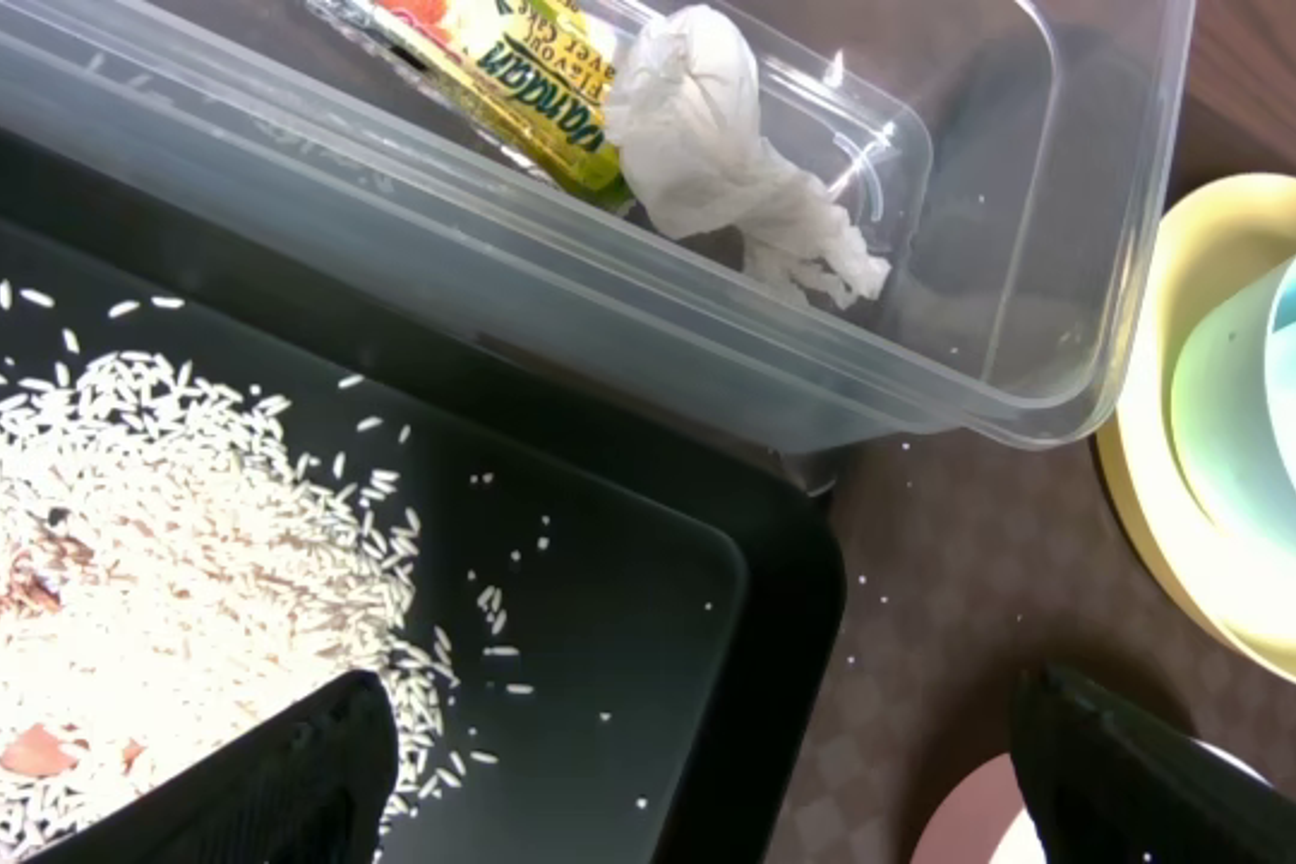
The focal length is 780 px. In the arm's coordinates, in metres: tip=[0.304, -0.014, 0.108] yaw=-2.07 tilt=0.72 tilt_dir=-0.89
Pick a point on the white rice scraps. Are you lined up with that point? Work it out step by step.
White rice scraps: at (118, 553)
Where the gripper would land if it went straight down: (555, 647)
Offset right in the image ≈ -0.100 m
Offset up in the image ≈ 0.022 m
Image right, in the arm's axes = (cos(yaw), sin(yaw)) = (cos(-2.07), sin(-2.07)) = (-0.479, -0.878)
Image up, in the arm's axes = (-sin(yaw), cos(yaw)) = (0.878, -0.479)
Move = offset right × image right + offset up × image up = -0.100 × (-0.479, -0.878) + 0.022 × (0.878, -0.479) = (0.067, 0.077) m
Goal = tip + move = (0.304, -0.014) + (0.067, 0.077) = (0.371, 0.063) m
Distance to move = √(0.067² + 0.077²) = 0.102 m
Lined up (within 0.02 m)? 0.102 ≥ 0.02, so no
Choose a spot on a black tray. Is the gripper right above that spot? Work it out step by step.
Black tray: at (620, 598)
Where the gripper would land if it went straight down: (555, 647)
Offset right in the image ≈ 0.017 m
Offset up in the image ≈ 0.013 m
Image right, in the arm's axes = (cos(yaw), sin(yaw)) = (cos(-2.07), sin(-2.07)) = (-0.479, -0.878)
Image up, in the arm's axes = (-sin(yaw), cos(yaw)) = (0.878, -0.479)
Move = offset right × image right + offset up × image up = 0.017 × (-0.479, -0.878) + 0.013 × (0.878, -0.479) = (0.003, -0.021) m
Goal = tip + move = (0.304, -0.014) + (0.003, -0.021) = (0.307, -0.035) m
Distance to move = √(0.003² + (-0.021)²) = 0.021 m
Lined up (within 0.02 m)? 0.021 ≥ 0.02, so no
